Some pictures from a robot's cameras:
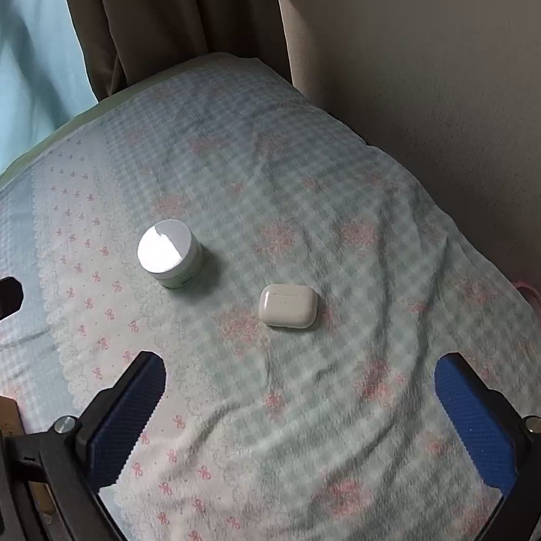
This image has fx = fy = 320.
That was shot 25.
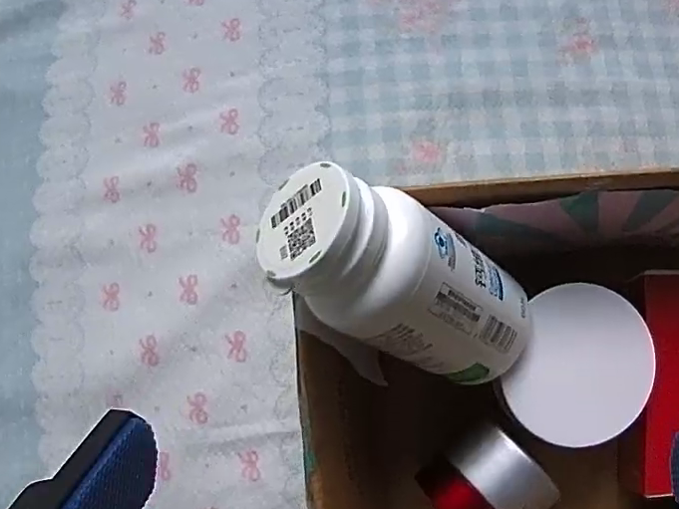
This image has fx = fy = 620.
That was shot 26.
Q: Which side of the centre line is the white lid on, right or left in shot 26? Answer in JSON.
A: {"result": "right"}
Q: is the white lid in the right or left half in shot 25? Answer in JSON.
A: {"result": "left"}
